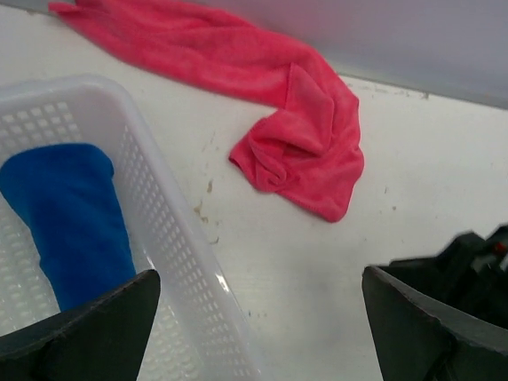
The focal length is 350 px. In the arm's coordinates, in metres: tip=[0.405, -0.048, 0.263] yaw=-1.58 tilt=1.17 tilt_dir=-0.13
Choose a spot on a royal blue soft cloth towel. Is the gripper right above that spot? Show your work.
Royal blue soft cloth towel: pixel (57, 186)
Where the gripper would land: (219, 299)
Gap right in the picture ≈ -0.139 m
Gap up in the picture ≈ 0.091 m
Picture right, in the arm's axes = (cos(yaw), sin(yaw)) = (cos(-1.58), sin(-1.58)) = (-0.009, -1.000)
Picture up, in the arm's axes = (-sin(yaw), cos(yaw)) = (1.000, -0.009)
Move = gap right × picture right + gap up × picture up = -0.139 × (-0.009, -1.000) + 0.091 × (1.000, -0.009) = (0.092, 0.138) m
Target = tip + move = (0.405, -0.048) + (0.092, 0.138) = (0.497, 0.090) m
Length of the move = √(0.092² + 0.138²) = 0.166 m
Lined up (within 0.02 m)? 0.166 ≥ 0.02, so no
